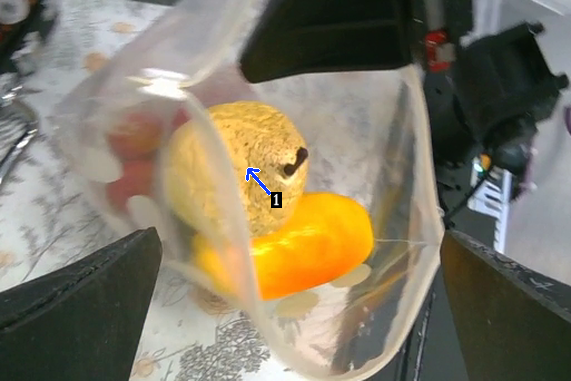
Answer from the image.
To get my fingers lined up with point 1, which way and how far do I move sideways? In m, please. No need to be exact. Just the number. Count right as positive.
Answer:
-0.02
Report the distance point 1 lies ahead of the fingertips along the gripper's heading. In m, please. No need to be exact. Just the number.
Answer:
0.06
